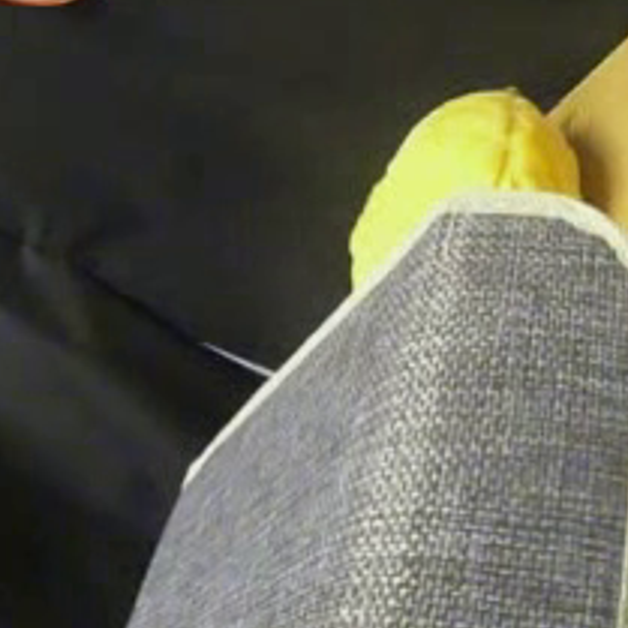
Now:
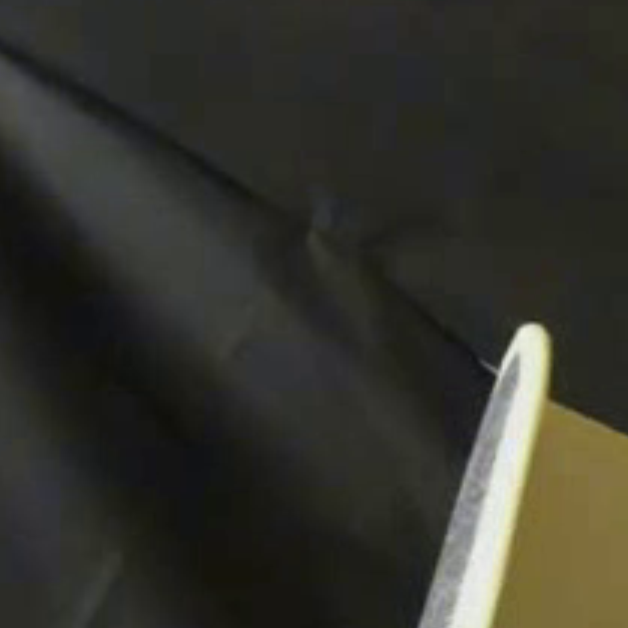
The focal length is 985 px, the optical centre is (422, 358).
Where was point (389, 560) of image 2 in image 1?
[129, 527]
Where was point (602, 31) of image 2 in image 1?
[196, 40]
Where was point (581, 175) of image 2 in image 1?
[223, 166]
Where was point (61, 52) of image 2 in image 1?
out of view
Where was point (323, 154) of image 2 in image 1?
[19, 175]
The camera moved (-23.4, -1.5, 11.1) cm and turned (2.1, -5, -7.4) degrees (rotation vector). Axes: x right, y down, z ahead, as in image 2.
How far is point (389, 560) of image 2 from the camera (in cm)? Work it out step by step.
Match in image 1: (129, 527)
Lens distortion: too large to triangulate
Depth ≈ 88.8 cm
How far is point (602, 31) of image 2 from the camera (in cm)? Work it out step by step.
Match in image 1: (196, 40)
Lens distortion: too large to triangulate
Depth ≈ 74.7 cm
